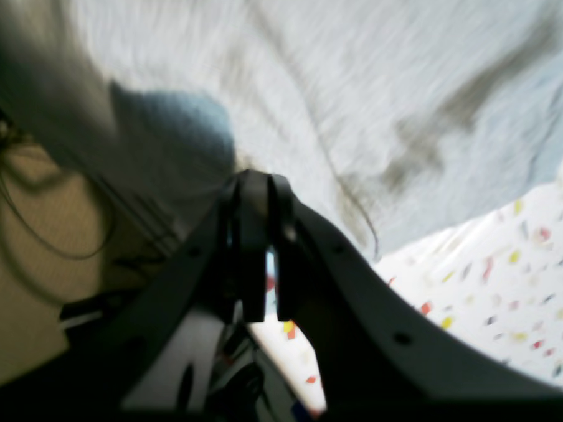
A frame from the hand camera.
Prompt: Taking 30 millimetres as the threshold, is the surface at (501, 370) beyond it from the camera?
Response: yes

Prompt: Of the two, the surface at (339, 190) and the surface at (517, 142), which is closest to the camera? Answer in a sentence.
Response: The surface at (339, 190) is closer.

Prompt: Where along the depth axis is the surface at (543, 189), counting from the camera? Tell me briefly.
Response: Maybe 263 millimetres.

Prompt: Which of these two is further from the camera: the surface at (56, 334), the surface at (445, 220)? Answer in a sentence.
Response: I think the surface at (56, 334).

